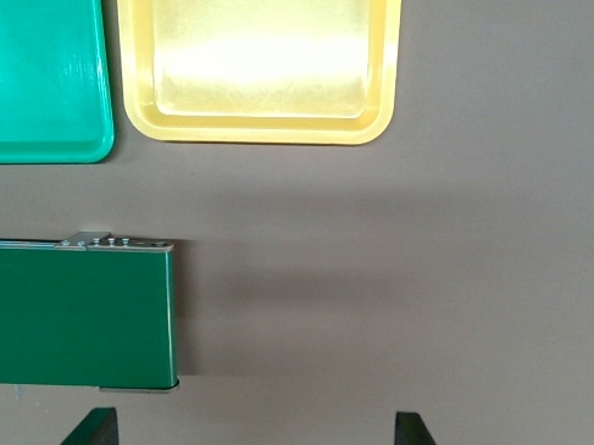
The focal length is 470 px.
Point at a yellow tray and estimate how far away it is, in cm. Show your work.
Location: (246, 48)
Edge pixels: (121, 49), (397, 49)
Span in the image = 397 - 121 = 276 px
True span: about 26.5 cm
Distance = focal length * true span / span in the image = 470 * 26.5 / 276 = 45.1 cm
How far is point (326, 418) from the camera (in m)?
0.581
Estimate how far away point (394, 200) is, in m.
0.510
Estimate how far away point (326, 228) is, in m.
0.519
